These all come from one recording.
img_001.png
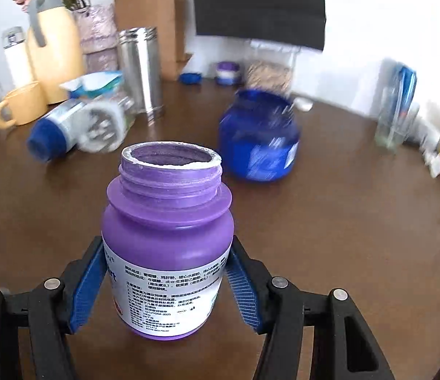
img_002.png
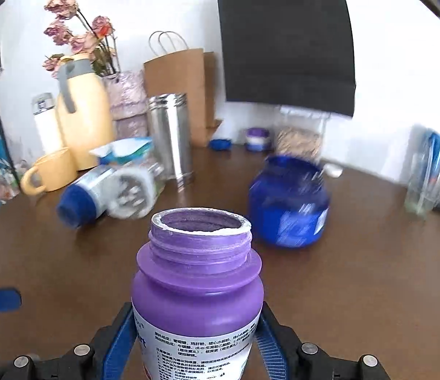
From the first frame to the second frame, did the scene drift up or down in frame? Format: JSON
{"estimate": "down"}

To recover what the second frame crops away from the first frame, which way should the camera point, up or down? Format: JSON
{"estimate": "down"}

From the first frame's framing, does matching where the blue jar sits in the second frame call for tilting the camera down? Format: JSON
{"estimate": "no"}

